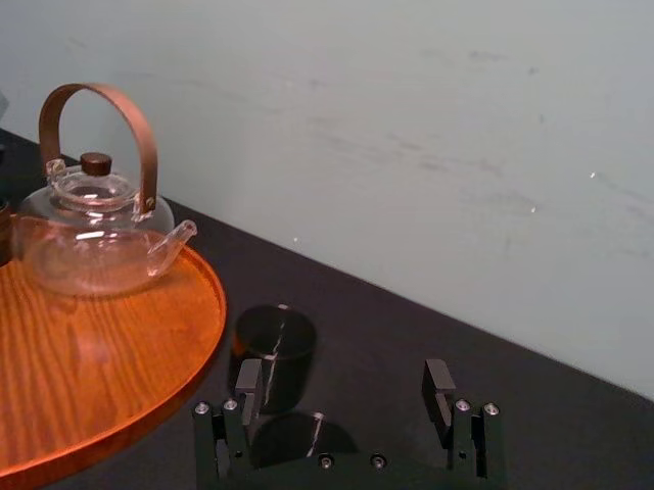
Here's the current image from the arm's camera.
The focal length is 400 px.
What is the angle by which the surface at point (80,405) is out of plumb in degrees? 89 degrees.
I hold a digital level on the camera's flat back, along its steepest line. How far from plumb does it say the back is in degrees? 26 degrees.
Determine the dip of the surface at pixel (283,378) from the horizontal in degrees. 90 degrees.
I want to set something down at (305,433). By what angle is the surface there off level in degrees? 65 degrees.
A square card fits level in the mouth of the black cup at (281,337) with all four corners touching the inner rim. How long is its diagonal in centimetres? 6.3 centimetres.
